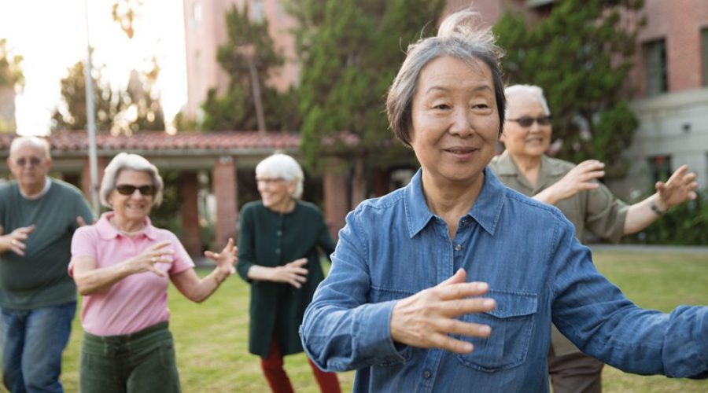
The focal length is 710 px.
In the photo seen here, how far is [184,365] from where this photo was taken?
7367mm

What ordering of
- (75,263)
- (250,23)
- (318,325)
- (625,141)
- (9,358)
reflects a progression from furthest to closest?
(250,23) → (625,141) → (9,358) → (75,263) → (318,325)

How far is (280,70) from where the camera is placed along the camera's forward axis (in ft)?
114

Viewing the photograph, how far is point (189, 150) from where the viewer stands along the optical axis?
2183 cm

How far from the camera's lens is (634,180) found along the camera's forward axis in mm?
23000

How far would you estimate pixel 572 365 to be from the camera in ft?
12.2

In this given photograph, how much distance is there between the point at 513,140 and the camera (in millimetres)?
4062

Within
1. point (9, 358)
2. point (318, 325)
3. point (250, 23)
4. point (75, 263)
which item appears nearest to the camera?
point (318, 325)

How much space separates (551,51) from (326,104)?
7037 millimetres

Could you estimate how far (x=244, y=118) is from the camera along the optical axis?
29.6 m

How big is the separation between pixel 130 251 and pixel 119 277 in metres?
0.32

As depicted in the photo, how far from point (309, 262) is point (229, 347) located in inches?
128

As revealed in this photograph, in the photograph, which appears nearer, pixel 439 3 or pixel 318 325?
pixel 318 325

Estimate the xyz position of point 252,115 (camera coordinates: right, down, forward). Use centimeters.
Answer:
(-430, -340, 2989)

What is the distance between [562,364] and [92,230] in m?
2.60

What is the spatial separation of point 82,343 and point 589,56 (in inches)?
822

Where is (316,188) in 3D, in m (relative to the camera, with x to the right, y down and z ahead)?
(-1.44, -0.32, 27.31)

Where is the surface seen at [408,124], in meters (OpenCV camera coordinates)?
(0.16, -0.21, 2.07)

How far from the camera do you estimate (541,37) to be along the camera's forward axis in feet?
72.2

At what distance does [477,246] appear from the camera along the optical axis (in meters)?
1.97

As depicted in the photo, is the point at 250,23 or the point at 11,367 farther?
the point at 250,23

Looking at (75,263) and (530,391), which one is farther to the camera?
(75,263)

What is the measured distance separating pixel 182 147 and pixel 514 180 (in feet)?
61.3
